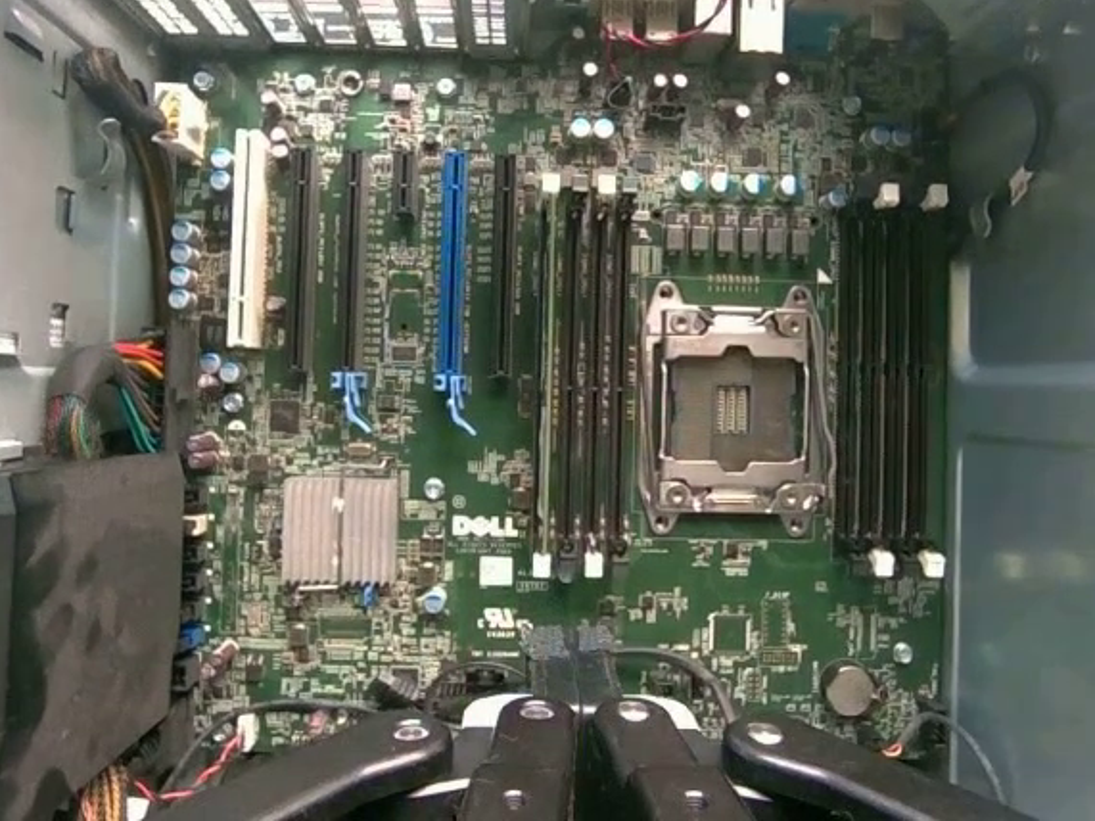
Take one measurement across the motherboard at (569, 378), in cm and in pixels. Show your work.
Real size ≈ 30.3 cm
Edges: (200, 378), (942, 378)
Size in the image = 942 − 200 = 742 px
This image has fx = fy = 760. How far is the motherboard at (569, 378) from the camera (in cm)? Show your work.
Depth = focal length × real size ÷ size in the image = 760 × 30.3 ÷ 742 = 31.0 cm
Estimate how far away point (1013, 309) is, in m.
0.28
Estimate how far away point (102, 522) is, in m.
0.23
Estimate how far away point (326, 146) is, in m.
0.31
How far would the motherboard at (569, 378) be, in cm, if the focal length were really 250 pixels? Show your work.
Depth = focal length × real size ÷ size in the image = 250 × 30.3 ÷ 742 = 10.2 cm
